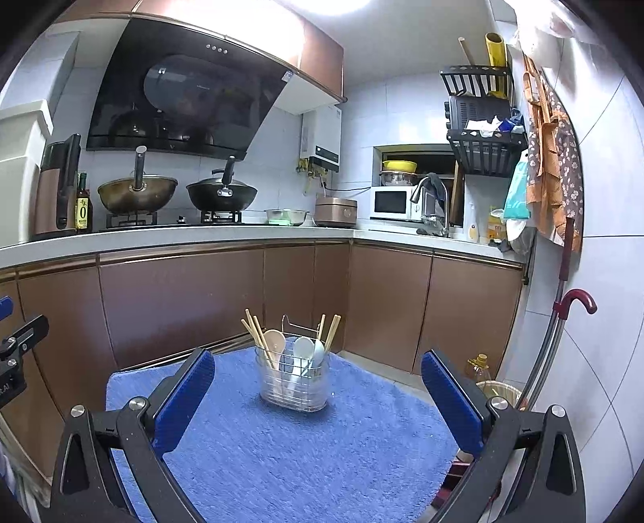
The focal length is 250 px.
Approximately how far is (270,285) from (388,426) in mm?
665

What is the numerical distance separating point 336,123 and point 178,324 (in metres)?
1.800

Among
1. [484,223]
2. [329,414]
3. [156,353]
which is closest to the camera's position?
[329,414]

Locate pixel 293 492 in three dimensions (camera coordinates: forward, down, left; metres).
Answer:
(0.258, 0.307, 0.036)

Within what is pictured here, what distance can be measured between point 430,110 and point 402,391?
6.088 ft

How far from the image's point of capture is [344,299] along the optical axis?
1.384 metres

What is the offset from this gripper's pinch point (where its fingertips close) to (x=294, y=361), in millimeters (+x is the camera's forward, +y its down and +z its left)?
(315, 116, 45)

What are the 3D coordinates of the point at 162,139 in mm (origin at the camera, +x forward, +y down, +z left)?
(860, -667, 736)

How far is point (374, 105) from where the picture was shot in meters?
1.624

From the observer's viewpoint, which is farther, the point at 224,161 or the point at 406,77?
the point at 406,77

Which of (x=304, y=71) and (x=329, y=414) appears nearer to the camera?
(x=329, y=414)

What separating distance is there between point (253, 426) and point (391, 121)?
2.037 m

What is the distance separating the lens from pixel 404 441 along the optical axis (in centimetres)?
36.0

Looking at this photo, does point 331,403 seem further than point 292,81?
No

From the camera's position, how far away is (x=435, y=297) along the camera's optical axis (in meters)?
1.083

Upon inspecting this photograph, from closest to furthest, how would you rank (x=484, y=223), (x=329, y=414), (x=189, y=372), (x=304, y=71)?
(x=189, y=372), (x=329, y=414), (x=304, y=71), (x=484, y=223)

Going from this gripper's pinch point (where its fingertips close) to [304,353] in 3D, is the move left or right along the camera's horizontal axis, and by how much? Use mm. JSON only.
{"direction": "left", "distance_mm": 28}

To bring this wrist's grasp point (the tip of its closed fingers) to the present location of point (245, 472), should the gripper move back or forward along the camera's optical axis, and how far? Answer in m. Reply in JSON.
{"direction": "forward", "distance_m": 0.154}

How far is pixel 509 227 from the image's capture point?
0.674 m

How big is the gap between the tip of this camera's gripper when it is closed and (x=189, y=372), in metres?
0.068

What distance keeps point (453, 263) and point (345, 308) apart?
2.154ft

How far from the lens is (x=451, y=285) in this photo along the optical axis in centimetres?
102.3

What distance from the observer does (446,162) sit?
5.042 feet

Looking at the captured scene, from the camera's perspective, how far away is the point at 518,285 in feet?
2.685

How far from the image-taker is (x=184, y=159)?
103.3 centimetres

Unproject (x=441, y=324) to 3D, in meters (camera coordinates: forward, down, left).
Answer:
(1.075, 0.214, -0.592)

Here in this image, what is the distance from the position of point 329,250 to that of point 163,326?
811mm
